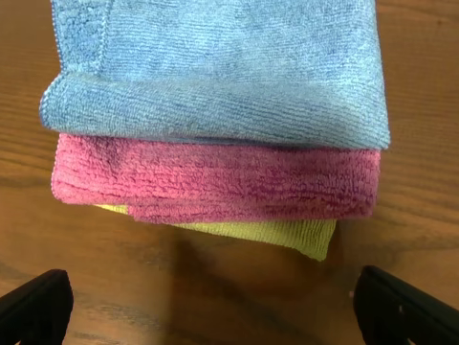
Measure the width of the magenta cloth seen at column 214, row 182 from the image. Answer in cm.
3.9 centimetres.

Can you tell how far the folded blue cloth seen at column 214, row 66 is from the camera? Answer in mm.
145 millimetres.

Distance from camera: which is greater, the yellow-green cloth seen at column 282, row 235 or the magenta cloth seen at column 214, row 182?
The yellow-green cloth.

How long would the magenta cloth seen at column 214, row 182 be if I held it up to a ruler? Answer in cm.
15.2 centimetres.

